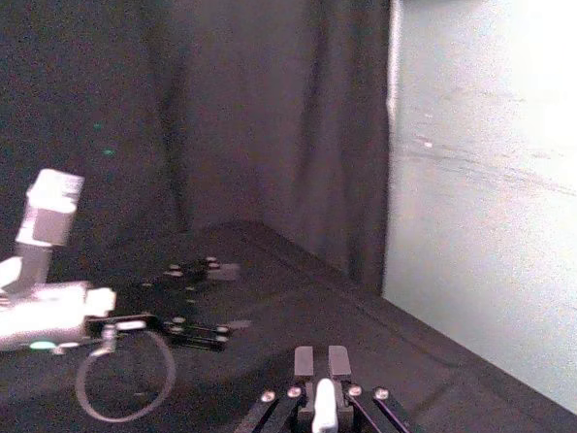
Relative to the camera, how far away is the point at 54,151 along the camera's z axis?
69.6 cm

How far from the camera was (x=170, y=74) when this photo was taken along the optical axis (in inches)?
29.06

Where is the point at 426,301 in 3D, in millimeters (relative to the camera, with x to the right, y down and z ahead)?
(331, 204, 910)

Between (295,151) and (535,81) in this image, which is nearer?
(535,81)

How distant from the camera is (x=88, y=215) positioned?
2.480ft

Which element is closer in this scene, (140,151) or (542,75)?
(542,75)

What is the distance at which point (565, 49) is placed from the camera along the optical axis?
1.863 feet

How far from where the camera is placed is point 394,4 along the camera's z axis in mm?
784

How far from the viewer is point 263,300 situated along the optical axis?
23.47 inches

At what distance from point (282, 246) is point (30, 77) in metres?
0.534

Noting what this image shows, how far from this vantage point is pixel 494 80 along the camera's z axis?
66.5cm

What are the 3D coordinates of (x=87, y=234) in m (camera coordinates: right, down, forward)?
(-0.402, 0.036, 0.767)

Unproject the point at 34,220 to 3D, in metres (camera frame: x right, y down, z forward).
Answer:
(-0.179, 0.003, 0.269)

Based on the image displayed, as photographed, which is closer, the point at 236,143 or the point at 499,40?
the point at 499,40

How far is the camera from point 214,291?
24.69 inches

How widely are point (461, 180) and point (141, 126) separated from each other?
644mm

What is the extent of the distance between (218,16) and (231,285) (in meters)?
0.516

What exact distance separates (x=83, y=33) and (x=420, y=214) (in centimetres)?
75.2

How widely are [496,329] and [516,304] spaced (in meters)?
0.079

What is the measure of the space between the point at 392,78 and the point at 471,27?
19.1 centimetres

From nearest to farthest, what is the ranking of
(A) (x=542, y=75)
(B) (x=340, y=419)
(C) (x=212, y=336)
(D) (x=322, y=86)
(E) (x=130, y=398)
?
(B) (x=340, y=419), (C) (x=212, y=336), (E) (x=130, y=398), (A) (x=542, y=75), (D) (x=322, y=86)

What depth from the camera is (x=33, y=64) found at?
2.092 ft

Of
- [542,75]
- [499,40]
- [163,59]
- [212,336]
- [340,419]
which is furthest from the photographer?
[163,59]
